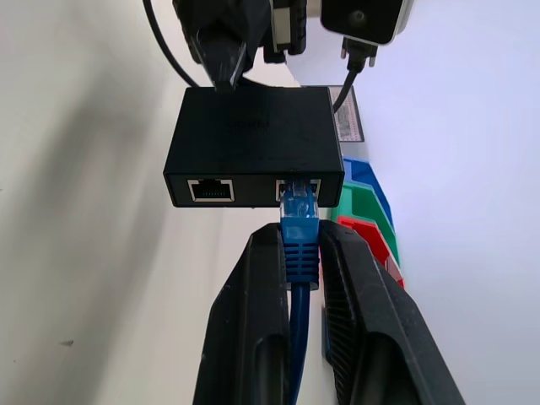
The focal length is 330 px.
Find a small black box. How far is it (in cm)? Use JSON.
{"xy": [248, 139], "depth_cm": 12.3}
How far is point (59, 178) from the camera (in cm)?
19.6
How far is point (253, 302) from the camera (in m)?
0.066
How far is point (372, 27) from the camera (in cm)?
15.9
